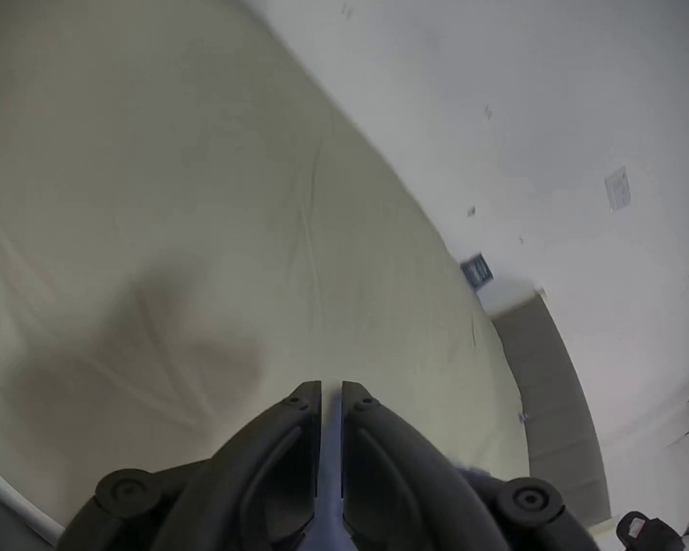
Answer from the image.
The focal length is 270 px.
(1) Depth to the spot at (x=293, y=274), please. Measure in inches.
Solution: 12.0 in
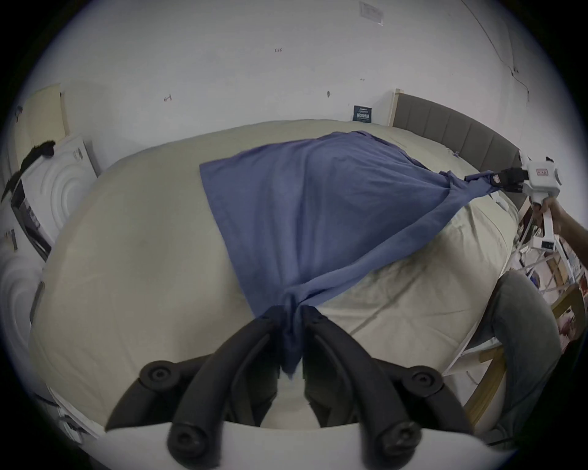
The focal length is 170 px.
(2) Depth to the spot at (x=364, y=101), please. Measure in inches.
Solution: 38.0 in
